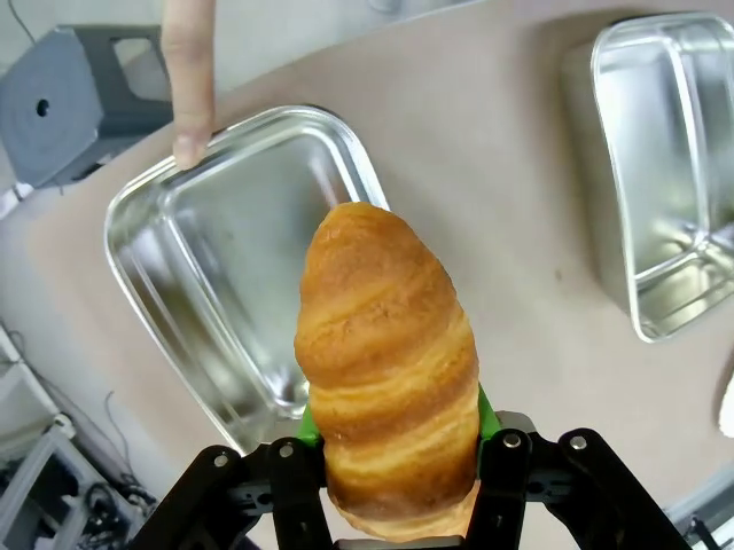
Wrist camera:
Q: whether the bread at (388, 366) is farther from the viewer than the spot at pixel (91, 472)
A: No
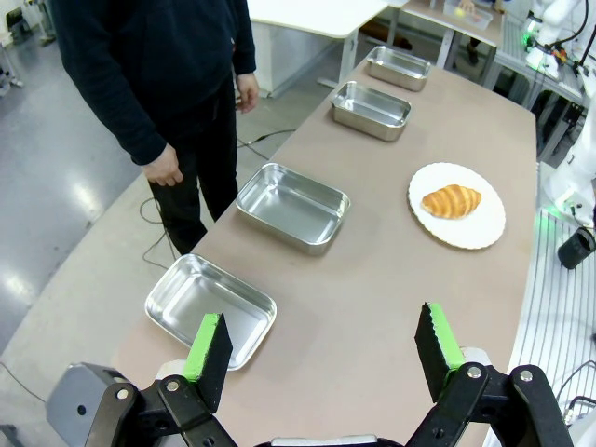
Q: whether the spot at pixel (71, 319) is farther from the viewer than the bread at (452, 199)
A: Yes
